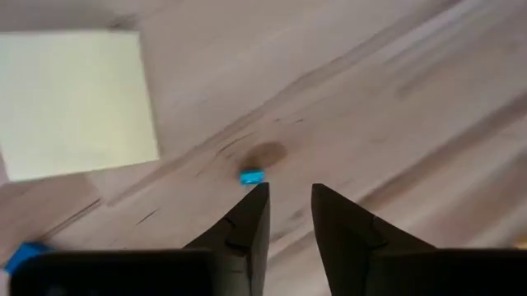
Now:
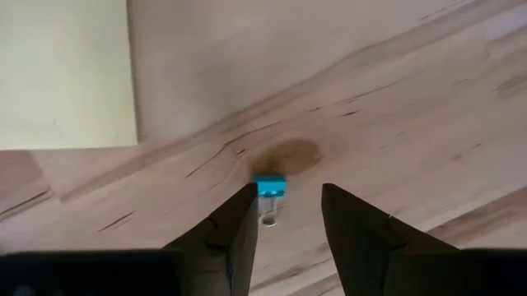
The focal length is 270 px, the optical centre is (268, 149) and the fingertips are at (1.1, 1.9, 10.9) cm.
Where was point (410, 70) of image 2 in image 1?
[336, 87]
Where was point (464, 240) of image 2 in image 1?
[385, 203]
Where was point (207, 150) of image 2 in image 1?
[205, 158]
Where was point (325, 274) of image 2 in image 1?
[299, 235]
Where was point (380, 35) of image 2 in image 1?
[312, 66]
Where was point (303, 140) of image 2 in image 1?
[271, 142]
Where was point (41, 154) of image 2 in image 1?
[92, 173]
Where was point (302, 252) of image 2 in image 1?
[283, 220]
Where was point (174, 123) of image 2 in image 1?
[182, 141]
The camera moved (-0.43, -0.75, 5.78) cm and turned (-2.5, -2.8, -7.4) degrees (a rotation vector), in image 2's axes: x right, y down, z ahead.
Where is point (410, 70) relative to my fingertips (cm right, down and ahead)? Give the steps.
Match in image 1: (336, 87)
Lens distortion: small
Corrected for the turn = (336, 87) rotated by (2.5, 2.8, 7.4) degrees = (359, 84)
Disparity in x = 359 - 410 = -51 px
Pixels from centre = 359 - 268 = 91 px
Depth = (focal length * move right - pixels from centre * move ahead) / disparity = (270 * (-0.43) - 91 * 5.78) / (-51) = (-116.1 - 525.98) / (-51) = -642.08 / (-51) = 12.6 cm
Right of the camera = (x - centre x) * depth / focal length = (410 - 268) * 12.6 / 270 = 6.6 cm
Down from the camera = (y - centre y) * depth / focal length = (70 - 149) * 12.6 / 270 = -3.7 cm
Offset = (right, down, depth) - fingertips = (6.6, -3.7, 12.6) - (1.1, 1.9, 10.9) = (5.5, -5.6, 1.7) cm
Would the fingertips close on that exact spot? no
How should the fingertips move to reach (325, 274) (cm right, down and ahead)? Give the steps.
Match in image 1: (299, 235)
Lens distortion: small
Corrected for the turn = (299, 235) rotated by (2.5, 2.8, 7.4) degrees = (301, 227)
Disparity in y = 227 - 274 = -47 px
Pixels from centre = 227 - 149 = 78 px
Depth = (focal length * move down - pixels from centre * move ahead) / disparity = (270 * (-0.75) - 78 * 5.78) / (-47) = (-202.5 - 450.84) / (-47) = -653.34 / (-47) = 13.9 cm
Right of the camera = (x - centre x) * depth / focal length = (325 - 268) * 13.9 / 270 = 2.9 cm
Down from the camera = (y - centre y) * depth / focal length = (274 - 149) * 13.9 / 270 = 6.4 cm
Offset = (right, down, depth) - fingertips = (2.9, 6.4, 13.9) - (1.1, 1.9, 10.9) = (1.8, 4.5, 3.0) cm
Would the fingertips close on that exact spot? no
